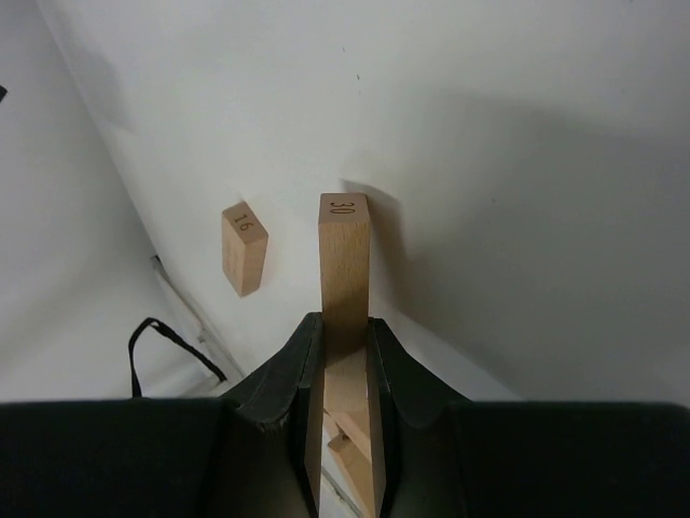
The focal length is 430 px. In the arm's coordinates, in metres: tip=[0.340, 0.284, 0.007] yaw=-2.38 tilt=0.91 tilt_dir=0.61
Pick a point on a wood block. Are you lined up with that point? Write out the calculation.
Wood block: at (245, 236)
Where the gripper would land if it went straight down: (385, 300)
Gap right in the image ≈ -0.095 m
Gap up in the image ≈ -0.023 m (measured in the arm's xy plane; from this camera angle, the point appears above the landing spot)
Image right, in the arm's axes = (cos(yaw), sin(yaw)) = (cos(-2.38), sin(-2.38)) = (-0.724, -0.690)
Image up, in the arm's axes = (-sin(yaw), cos(yaw)) = (0.690, -0.724)
Move = gap right · image right + gap up · image up = -0.095 · (-0.724, -0.690) + (-0.023) · (0.690, -0.724) = (0.053, 0.082) m
Goal = tip + move = (0.340, 0.284) + (0.053, 0.082) = (0.393, 0.366) m
Length of the move = √(0.053² + 0.082²) = 0.098 m
Lined up (within 0.02 m)? 0.098 ≥ 0.02, so no
